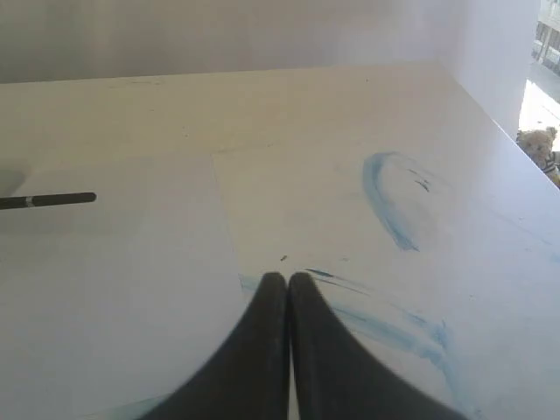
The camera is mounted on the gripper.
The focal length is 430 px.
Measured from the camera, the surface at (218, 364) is 75 mm away.
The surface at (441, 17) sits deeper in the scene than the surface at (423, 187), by 289 mm.
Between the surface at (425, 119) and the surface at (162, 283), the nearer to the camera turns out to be the surface at (162, 283).
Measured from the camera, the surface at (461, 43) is 738 mm away.
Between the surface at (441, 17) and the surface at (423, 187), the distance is 423 mm.
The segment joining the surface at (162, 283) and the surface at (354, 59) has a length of 565 mm.
